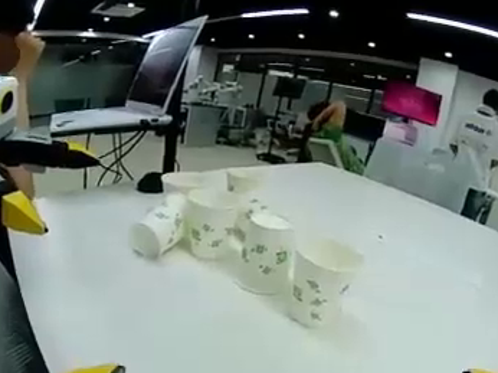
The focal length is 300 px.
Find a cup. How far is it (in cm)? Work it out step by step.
Location: (328, 265)
Edges: (300, 323), (336, 241)
Span in the image = √((336 − 300)² + (323 − 241)²) = 90 px
Real span ≈ 10.0 cm
Distance from the camera = focal length × real span ÷ span in the image = 300 × 10.0 ÷ 90 = 33.3 cm
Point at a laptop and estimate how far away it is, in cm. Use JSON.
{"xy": [160, 72], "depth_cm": 61.7}
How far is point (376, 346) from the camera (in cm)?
31.1
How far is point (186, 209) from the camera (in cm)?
40.0
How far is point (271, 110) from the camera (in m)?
5.120
